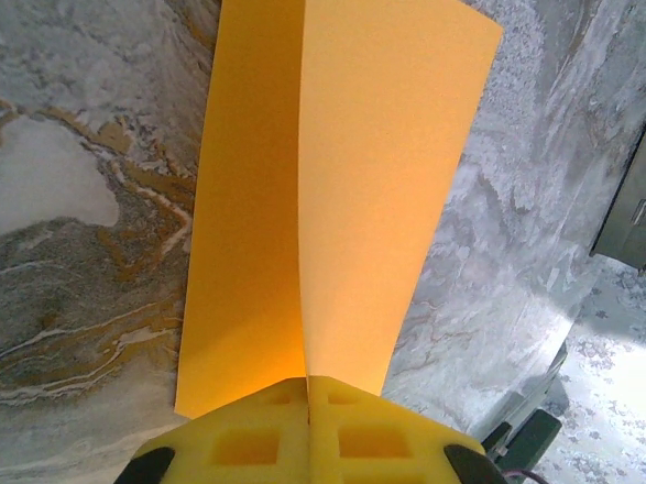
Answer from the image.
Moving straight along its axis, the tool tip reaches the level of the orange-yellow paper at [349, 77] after 2.6 centimetres.
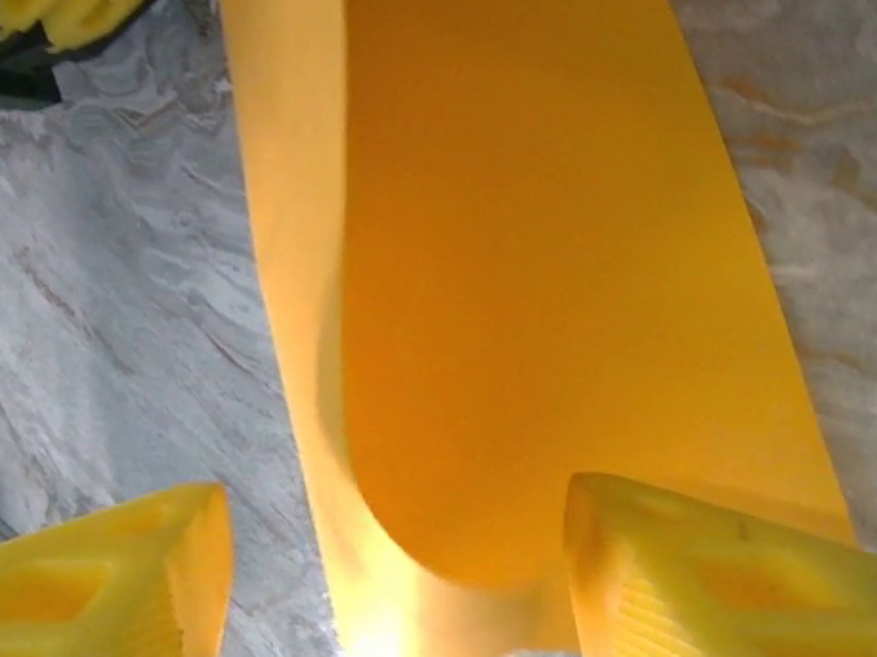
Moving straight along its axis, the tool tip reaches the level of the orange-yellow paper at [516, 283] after 4.6 centimetres.
